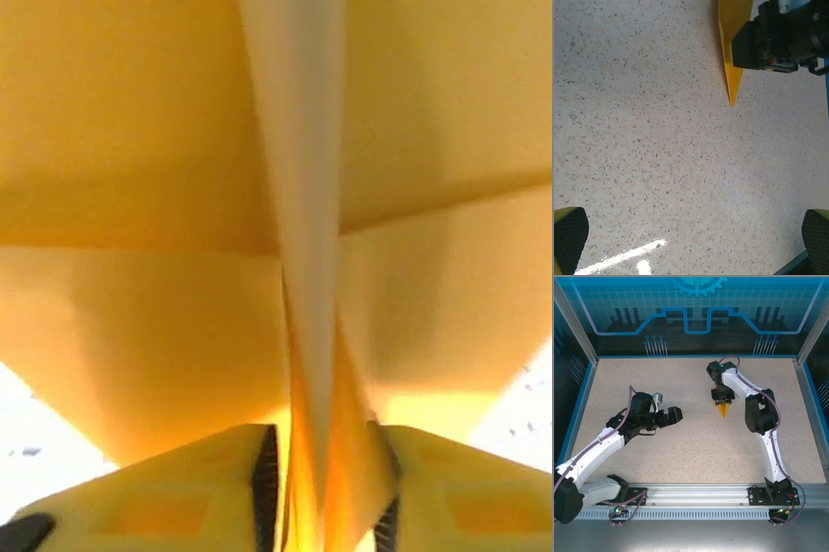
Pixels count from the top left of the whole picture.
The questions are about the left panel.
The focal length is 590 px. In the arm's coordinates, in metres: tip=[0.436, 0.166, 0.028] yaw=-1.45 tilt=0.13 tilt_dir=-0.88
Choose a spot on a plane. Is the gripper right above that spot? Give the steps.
Plane: pixel (510, 62)
Going straight down, the gripper lands at: (324, 452)
Offset right in the picture ≈ 0.030 m
Offset up in the picture ≈ 0.057 m
Picture right, in the arm's axes = (cos(yaw), sin(yaw)) = (cos(-1.45), sin(-1.45)) = (0.121, -0.993)
Picture up, in the arm's axes = (-sin(yaw), cos(yaw)) = (0.993, 0.121)
Move = offset right × picture right + offset up × picture up = 0.030 × (0.121, -0.993) + 0.057 × (0.993, 0.121) = (0.060, -0.023) m
Goal = tip + move = (0.436, 0.166) + (0.060, -0.023) = (0.496, 0.143) m
Distance to move = √(0.060² + (-0.023)²) = 0.064 m
Lined up (within 0.02 m)? 0.064 ≥ 0.02, so no
